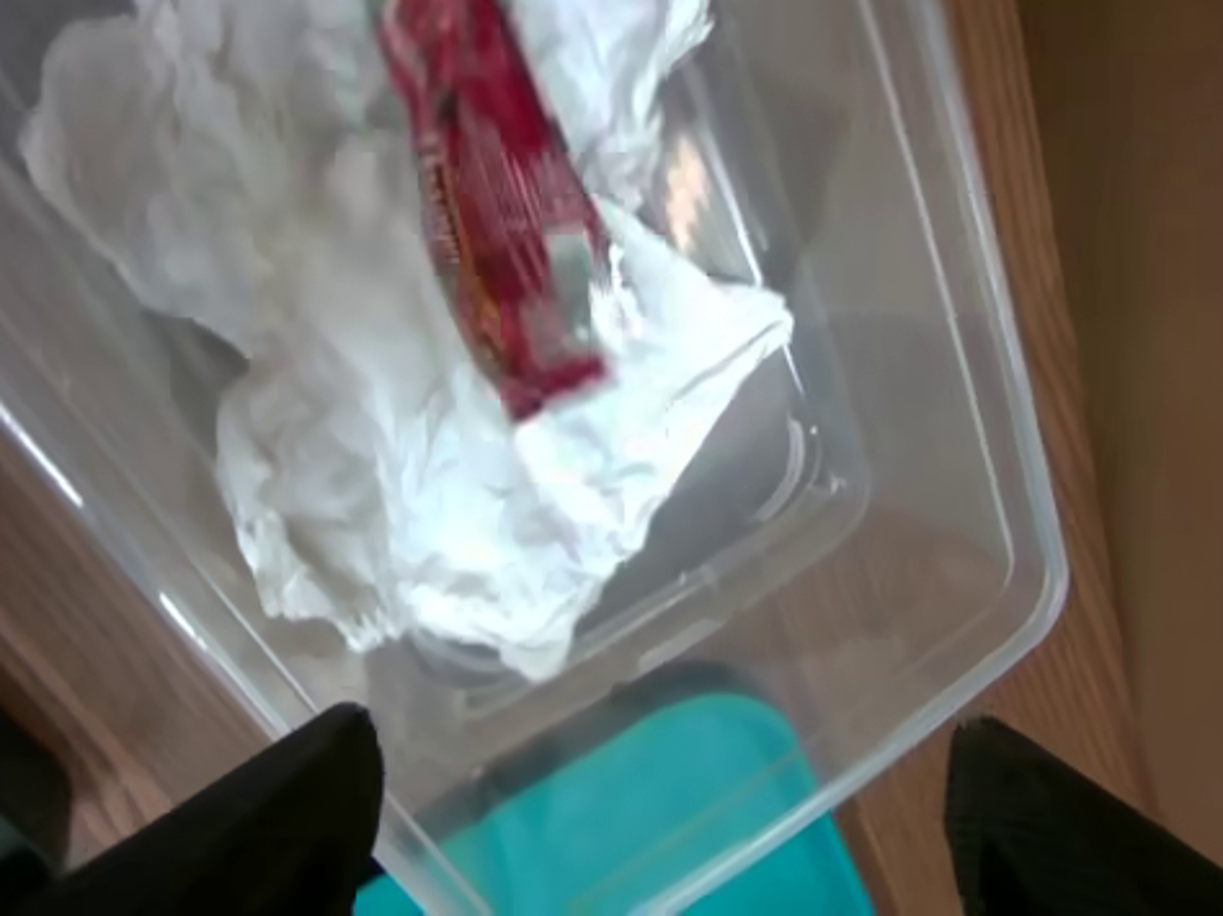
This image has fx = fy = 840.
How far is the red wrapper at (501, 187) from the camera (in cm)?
21.9
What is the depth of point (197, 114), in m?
0.198
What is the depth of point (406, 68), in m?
0.208
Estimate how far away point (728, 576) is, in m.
0.313
